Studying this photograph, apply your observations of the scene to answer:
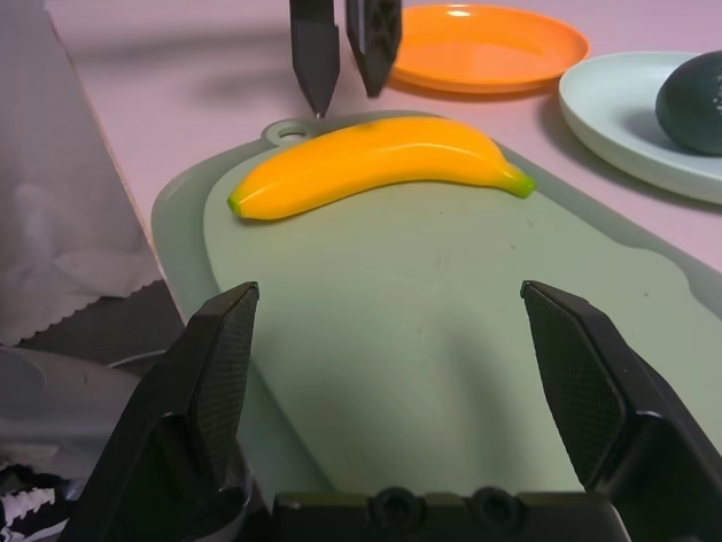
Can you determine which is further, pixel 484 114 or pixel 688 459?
pixel 484 114

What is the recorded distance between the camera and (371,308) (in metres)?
0.199

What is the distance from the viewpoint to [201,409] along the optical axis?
8.3cm

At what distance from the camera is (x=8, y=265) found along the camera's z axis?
1048 mm

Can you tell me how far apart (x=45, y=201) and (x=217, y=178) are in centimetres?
99.1

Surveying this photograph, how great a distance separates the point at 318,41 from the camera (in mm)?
268

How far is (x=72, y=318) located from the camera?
116.2 centimetres

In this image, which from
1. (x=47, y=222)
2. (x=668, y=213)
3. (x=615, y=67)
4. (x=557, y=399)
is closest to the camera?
(x=557, y=399)

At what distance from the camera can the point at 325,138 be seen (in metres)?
0.256

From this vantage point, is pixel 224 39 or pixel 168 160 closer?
pixel 168 160

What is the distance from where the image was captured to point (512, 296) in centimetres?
20.3

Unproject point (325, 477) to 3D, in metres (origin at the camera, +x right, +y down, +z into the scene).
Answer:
(-0.012, 0.067, 0.147)

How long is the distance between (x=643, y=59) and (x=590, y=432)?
0.366 metres

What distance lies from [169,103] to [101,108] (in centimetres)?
4.8

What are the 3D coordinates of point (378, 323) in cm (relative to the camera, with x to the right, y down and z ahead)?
(0.7, 2.2, 19.2)

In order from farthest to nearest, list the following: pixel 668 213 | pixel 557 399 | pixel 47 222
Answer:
pixel 47 222
pixel 668 213
pixel 557 399

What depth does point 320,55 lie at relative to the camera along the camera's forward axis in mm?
270

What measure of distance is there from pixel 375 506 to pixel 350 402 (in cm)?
10.7

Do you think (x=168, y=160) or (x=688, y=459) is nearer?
(x=688, y=459)

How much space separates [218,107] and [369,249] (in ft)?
0.625

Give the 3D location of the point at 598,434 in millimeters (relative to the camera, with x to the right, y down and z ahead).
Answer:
(45, 31, 85)

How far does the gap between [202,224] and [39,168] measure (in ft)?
3.229

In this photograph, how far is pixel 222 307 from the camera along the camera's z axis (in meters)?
0.108
